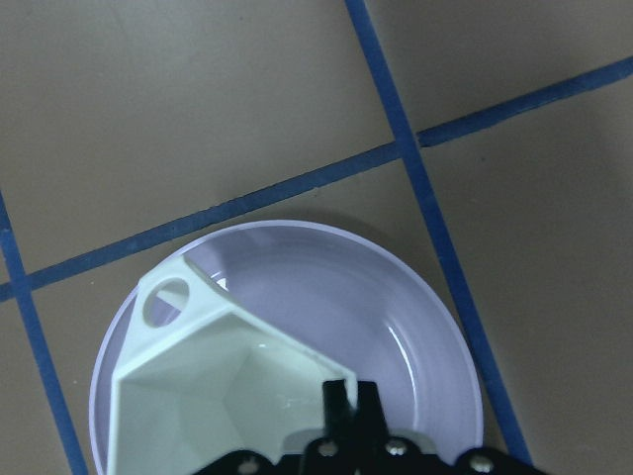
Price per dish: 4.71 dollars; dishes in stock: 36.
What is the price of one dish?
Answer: One dish costs 4.71 dollars.
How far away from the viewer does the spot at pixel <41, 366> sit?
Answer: 26.7 centimetres.
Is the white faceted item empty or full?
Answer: It looks empty.
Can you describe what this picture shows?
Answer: A black gripper is at the rim of a white faceted container with a holed tab, above a round pale lavender dish on a beige surface crossed by blue lines.
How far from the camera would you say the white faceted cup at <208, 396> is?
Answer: 20.3 centimetres.
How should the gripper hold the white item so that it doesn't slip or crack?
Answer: Grip it gently but firmly by its rim and keep it steady while moving.
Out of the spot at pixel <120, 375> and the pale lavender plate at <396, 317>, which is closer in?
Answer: The spot at pixel <120, 375>.
